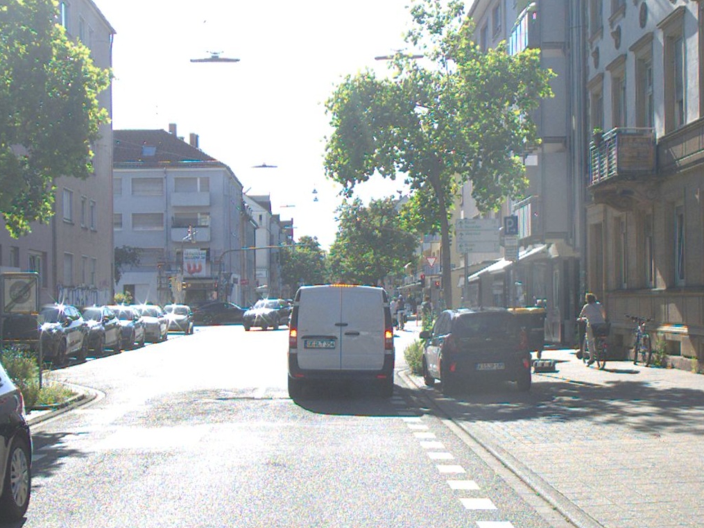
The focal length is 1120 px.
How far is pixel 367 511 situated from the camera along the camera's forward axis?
8.52 meters

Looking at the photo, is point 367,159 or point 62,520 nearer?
point 62,520

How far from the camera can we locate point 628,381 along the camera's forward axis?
827 inches

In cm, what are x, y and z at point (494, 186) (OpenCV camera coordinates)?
(322, -166, 2543)

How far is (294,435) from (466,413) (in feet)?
13.1

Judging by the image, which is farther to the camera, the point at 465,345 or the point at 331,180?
the point at 331,180

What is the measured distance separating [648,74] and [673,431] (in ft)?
51.2

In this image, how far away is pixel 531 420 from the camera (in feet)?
49.9

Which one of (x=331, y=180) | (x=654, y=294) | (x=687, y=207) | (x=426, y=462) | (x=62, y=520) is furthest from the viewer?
(x=331, y=180)

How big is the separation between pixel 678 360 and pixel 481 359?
6.11 m

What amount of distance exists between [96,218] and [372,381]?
133ft

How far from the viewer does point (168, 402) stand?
1906 centimetres

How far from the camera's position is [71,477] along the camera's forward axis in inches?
414

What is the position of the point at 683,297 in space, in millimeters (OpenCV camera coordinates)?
(7042, 675, 23784)

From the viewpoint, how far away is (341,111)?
1016 inches

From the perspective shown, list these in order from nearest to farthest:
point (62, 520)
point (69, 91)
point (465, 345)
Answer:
point (62, 520), point (69, 91), point (465, 345)

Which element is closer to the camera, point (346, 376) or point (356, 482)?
point (356, 482)

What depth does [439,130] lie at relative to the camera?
25712mm

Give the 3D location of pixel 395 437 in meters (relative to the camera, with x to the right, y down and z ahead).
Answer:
(0.53, 2.01, 13.56)

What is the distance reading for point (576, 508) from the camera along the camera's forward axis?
861 cm

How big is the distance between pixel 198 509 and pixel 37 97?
1076 centimetres

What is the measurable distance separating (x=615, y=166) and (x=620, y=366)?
14.3 ft

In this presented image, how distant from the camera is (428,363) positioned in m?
22.7
